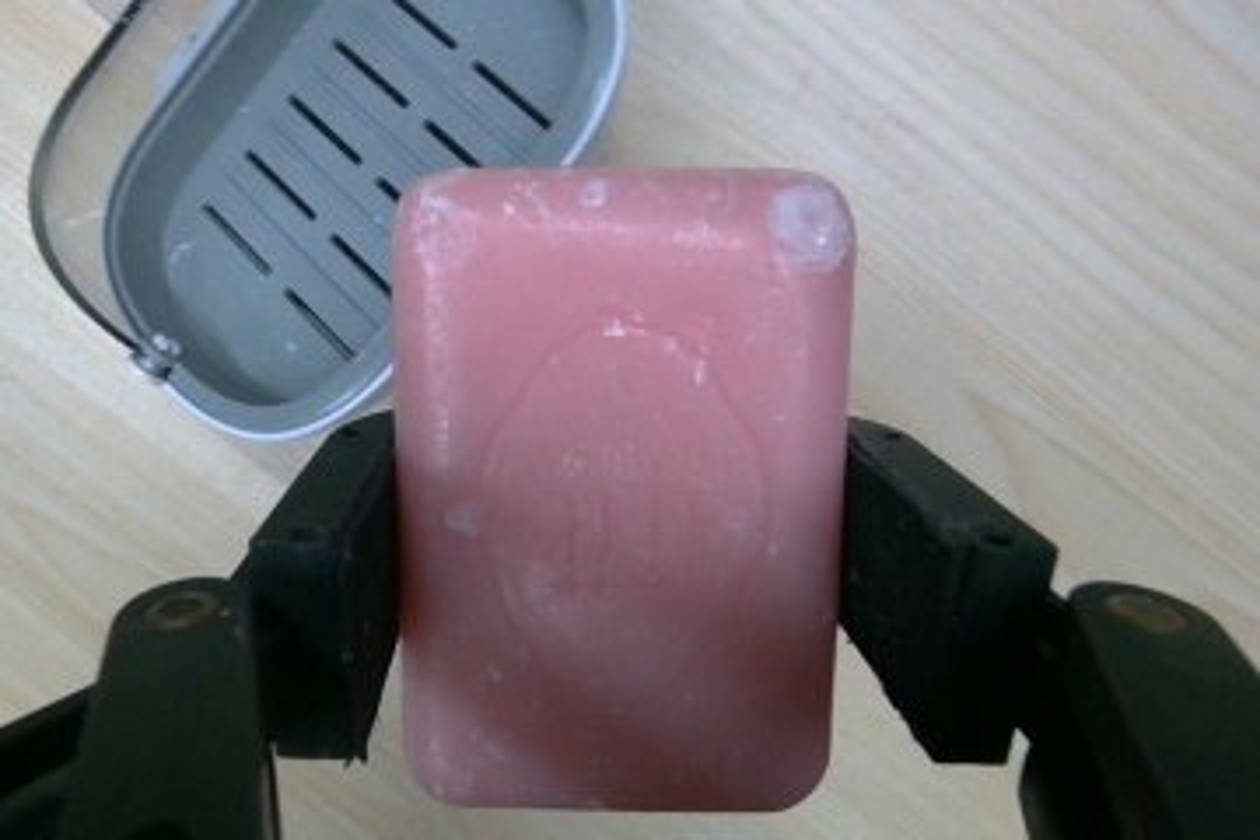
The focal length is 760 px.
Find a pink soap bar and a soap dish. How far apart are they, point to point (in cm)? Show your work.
Pink soap bar: pixel (624, 299), depth ≈ 7.9 cm
Soap dish: pixel (253, 117), depth ≈ 18.0 cm
Difference in the image plane ≈ 9.8 cm
Depth difference = 18.0 - 7.9 = 10.1 cm
Distance = √(difference in the image plane² + depth difference²) = √(9.8² + 10.1²) = 14.1 cm
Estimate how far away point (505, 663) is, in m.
0.085
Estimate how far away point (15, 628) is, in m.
0.232
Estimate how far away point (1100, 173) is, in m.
0.198
